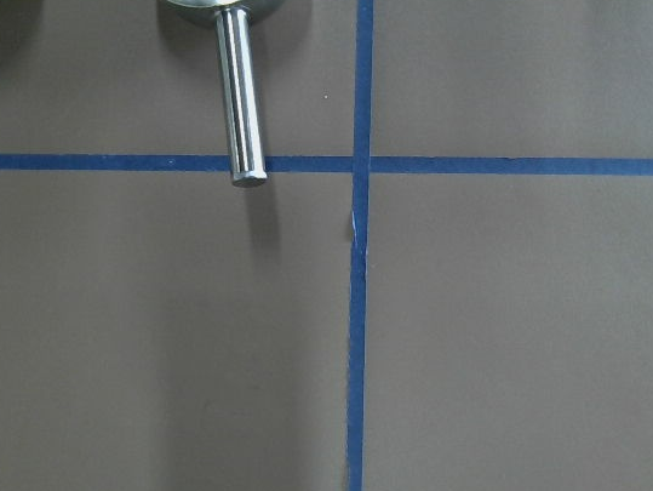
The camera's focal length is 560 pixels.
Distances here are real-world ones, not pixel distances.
point-to-point distance the spot at (x=282, y=450)–the spot at (x=521, y=423):
14.5 centimeters.
the spot at (x=458, y=390) depth:
33.6 centimeters.
camera-to-spot at (x=282, y=450) distance:
34.3 centimeters.
the spot at (x=450, y=138) to the spot at (x=458, y=390) dist:
15.2 centimeters.
